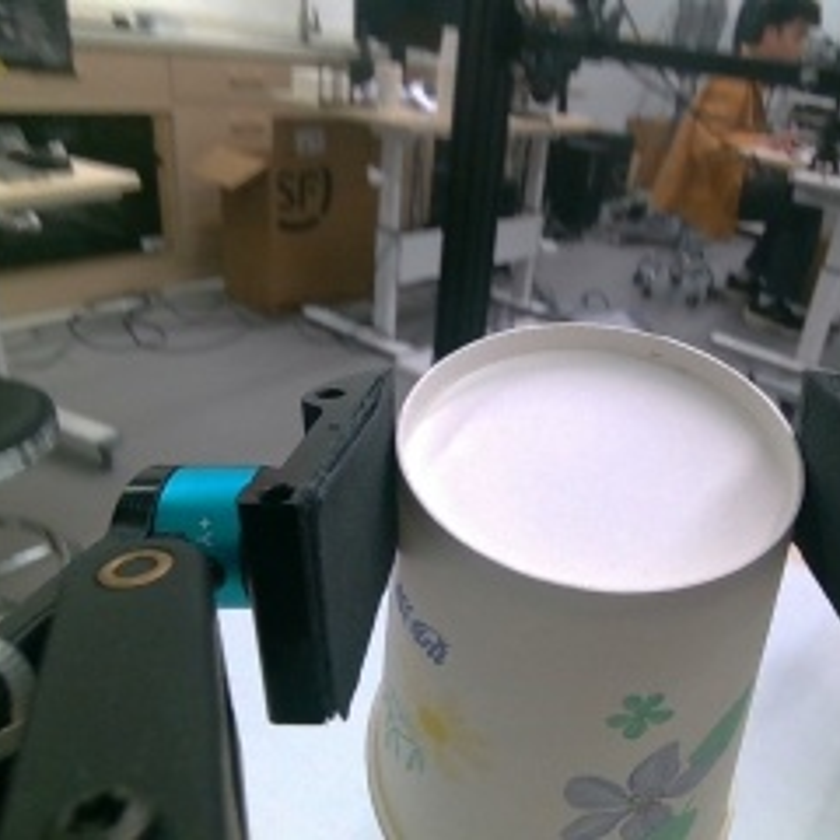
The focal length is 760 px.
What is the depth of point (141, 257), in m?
2.550
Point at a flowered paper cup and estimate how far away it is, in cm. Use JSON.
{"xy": [603, 463], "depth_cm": 9.5}
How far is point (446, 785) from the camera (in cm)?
9.5
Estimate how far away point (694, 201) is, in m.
3.031
